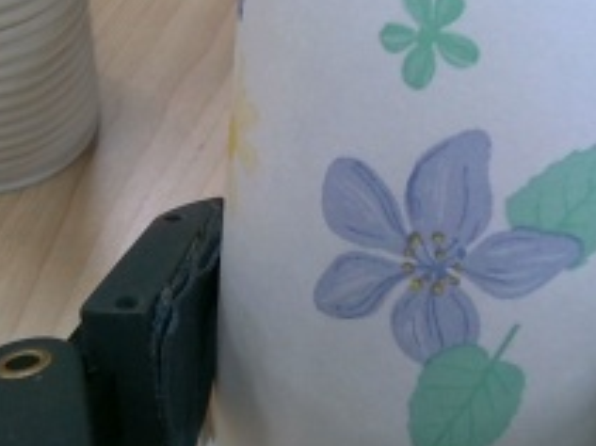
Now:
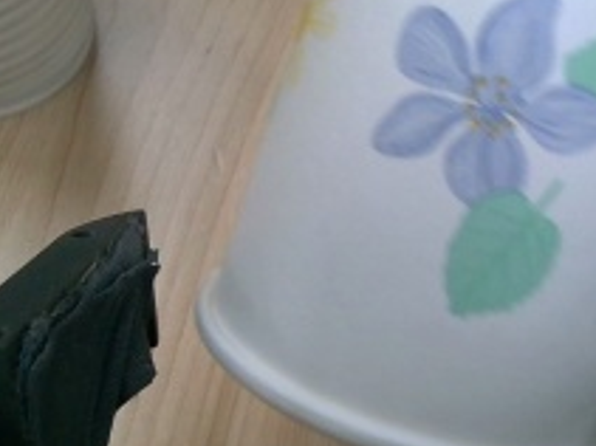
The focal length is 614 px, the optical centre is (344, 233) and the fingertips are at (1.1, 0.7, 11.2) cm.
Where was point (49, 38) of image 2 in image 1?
[55, 121]
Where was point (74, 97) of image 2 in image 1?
[72, 179]
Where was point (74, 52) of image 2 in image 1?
[77, 139]
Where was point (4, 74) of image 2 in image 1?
[8, 150]
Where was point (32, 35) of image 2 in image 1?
[40, 116]
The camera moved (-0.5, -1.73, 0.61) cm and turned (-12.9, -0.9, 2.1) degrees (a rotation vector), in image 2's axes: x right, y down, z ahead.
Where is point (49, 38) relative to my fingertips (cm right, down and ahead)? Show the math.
Same point in image 1: (55, 121)
Lens distortion: small
Corrected for the turn = (55, 121) rotated by (12.9, 0.9, -2.1) degrees = (41, -18)
Disparity in y = -18 - 38 = -56 px
Pixels from centre = -18 - 233 = -251 px
Depth = (focal length × move down - pixels from centre × move ahead) / disparity = (614 × (-1.73) - (-251) × 0.61) / (-56) = (-1062.22 - (-153.11)) / (-56) = -909.11 / (-56) = 16.2 cm
Right of the camera = (x - centre x) × depth / focal length = (49 - 344) × 16.2 / 614 = -7.8 cm
Down from the camera = (y - centre y) × depth / focal length = (38 - 233) × 16.2 / 614 = -5.1 cm
From the fingertips = (right, down, depth) - fingertips = (-7.8, -5.1, 16.2) - (1.1, 0.7, 11.2) = (-8.9, -5.8, 5.0) cm
Between the fingers? no
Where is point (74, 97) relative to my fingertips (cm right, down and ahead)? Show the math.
Same point in image 1: (72, 179)
Lens distortion: small
Corrected for the turn = (72, 179) rotated by (12.9, 0.9, -2.1) degrees = (67, 46)
Disparity in y = 46 - 97 = -51 px
Pixels from centre = 46 - 233 = -187 px
Depth = (focal length × move down - pixels from centre × move ahead) / disparity = (614 × (-1.73) - (-187) × 0.61) / (-51) = (-1062.22 - (-114.07)) / (-51) = -948.15 / (-51) = 18.6 cm
Right of the camera = (x - centre x) × depth / focal length = (74 - 344) × 18.6 / 614 = -8.2 cm
Down from the camera = (y - centre y) × depth / focal length = (97 - 233) × 18.6 / 614 = -4.1 cm
From the fingertips = (right, down, depth) - fingertips = (-8.2, -4.1, 18.6) - (1.1, 0.7, 11.2) = (-9.3, -4.8, 7.4) cm
Between the fingers? no
